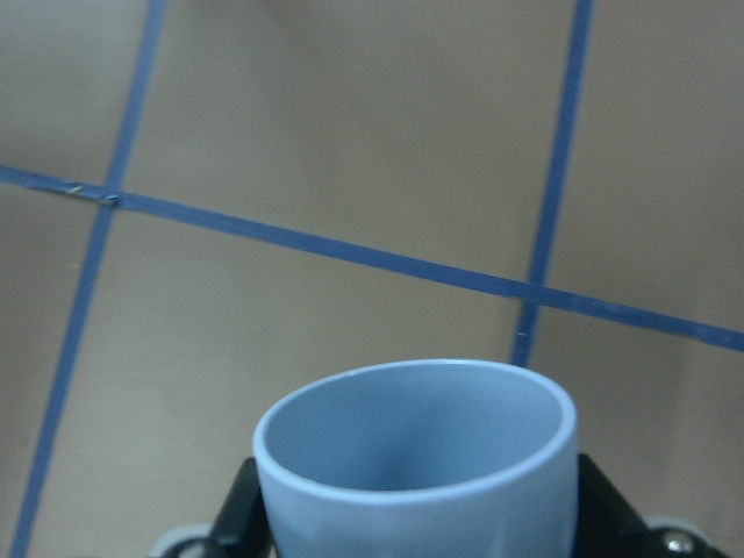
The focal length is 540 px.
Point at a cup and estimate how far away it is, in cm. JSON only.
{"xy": [440, 458], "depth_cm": 17.3}
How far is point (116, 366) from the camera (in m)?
0.305
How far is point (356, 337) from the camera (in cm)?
29.8
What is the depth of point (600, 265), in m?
0.291
